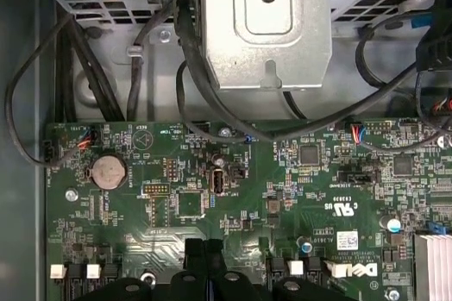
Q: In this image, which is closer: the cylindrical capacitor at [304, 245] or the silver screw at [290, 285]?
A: The silver screw.
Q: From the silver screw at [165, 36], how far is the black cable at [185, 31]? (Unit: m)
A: 0.082 m.
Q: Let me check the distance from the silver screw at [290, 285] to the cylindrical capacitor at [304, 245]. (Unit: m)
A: 0.104 m.
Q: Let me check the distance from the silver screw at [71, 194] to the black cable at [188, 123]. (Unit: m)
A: 0.083 m.
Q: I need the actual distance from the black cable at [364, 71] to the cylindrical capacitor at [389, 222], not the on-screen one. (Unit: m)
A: 0.091 m.
